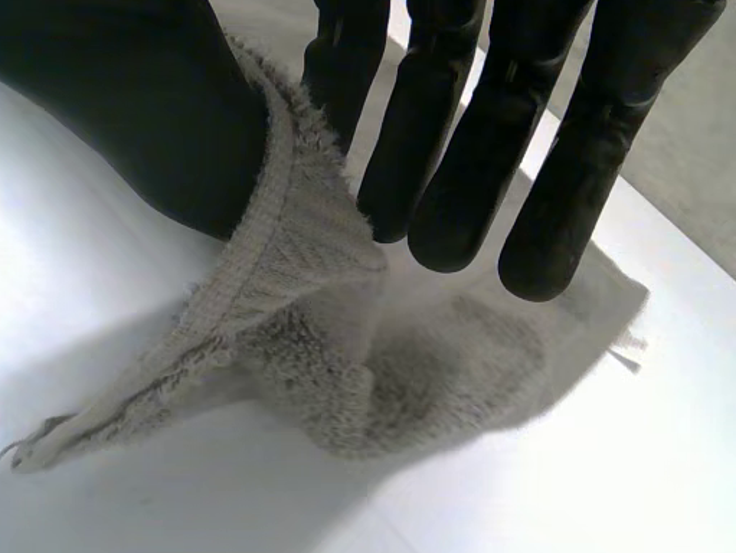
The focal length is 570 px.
Question: camera to the point at (710, 303) distance pls
Reply in plain English.
Answer: Measured from the camera, the point at (710, 303) is 50.1 cm away.

Question: Of the two, the point at (716, 344) and the point at (696, 54), which one is farther back? Reply in plain English.
Answer: From the camera's viewpoint, the farther of the point at (716, 344) and the point at (696, 54) is the point at (696, 54).

Question: how far is the point at (666, 126) from the point at (686, 543) in real life
Reply in plain English.
Answer: In the real scene, the point at (686, 543) and the point at (666, 126) are separated by 45.1 cm, point to point.

Question: How far does the point at (700, 386) lie from the point of view of this shot? Reply in plain English.
Answer: The camera is separated from the point at (700, 386) by 36.3 cm.

Question: What's the camera's distance to the point at (686, 543)? Reply in plain English.
Answer: In this image, the depth of the point at (686, 543) is roughly 25.9 cm.

Question: What's the distance to the point at (713, 127) from the camera position? Reply in plain English.
Answer: From the viewpoint of this photo, the point at (713, 127) is 55.9 cm away.

